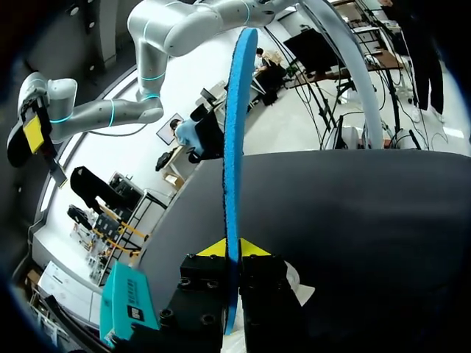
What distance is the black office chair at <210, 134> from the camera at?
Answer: ~2070 mm
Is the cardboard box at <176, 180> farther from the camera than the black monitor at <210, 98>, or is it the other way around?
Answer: The black monitor
